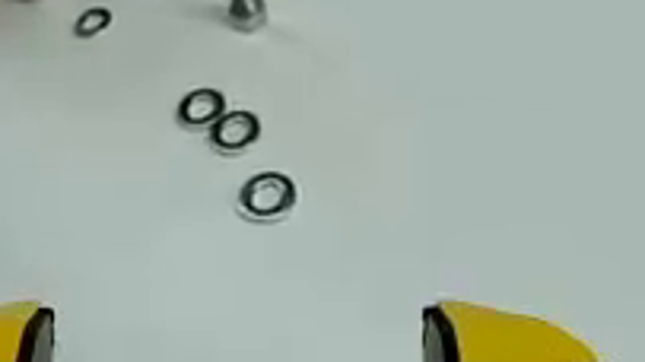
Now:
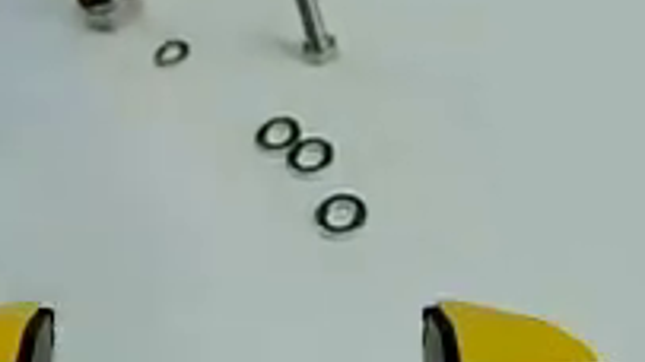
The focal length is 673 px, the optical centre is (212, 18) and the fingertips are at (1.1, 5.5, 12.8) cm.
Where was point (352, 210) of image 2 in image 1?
[279, 191]
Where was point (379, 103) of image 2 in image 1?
[312, 77]
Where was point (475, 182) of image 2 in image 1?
[416, 159]
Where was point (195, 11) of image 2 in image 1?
out of view
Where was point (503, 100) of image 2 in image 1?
[448, 68]
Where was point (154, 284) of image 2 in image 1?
[70, 273]
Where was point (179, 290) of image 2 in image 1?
[96, 280]
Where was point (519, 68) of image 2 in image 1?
[465, 33]
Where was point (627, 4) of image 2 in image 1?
out of view
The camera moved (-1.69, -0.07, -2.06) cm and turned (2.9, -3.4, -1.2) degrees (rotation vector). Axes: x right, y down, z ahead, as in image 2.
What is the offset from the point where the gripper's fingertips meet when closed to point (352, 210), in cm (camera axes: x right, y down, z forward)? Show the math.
Same point in image 1: (279, 191)
Lens distortion: too large to triangulate
Depth by eye ≈ 23.8 cm
Right of the camera ≈ 5.2 cm
Down from the camera ≈ 7.1 cm
From the fingertips = (right, down, depth) - fingertips = (5.2, 7.1, 23.8) - (1.1, 5.5, 12.8) = (4.1, 1.6, 11.0) cm
Would closing now pinch that exact spot? no
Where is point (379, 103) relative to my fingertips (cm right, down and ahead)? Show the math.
Same point in image 1: (312, 77)
Lens distortion: too large to triangulate
Depth by eye ≈ 27.6 cm
Right of the camera ≈ 7.1 cm
Down from the camera ≈ 3.6 cm
From the fingertips = (right, down, depth) - fingertips = (7.1, 3.6, 27.6) - (1.1, 5.5, 12.8) = (6.0, -1.9, 14.8) cm
Would closing now pinch that exact spot? no
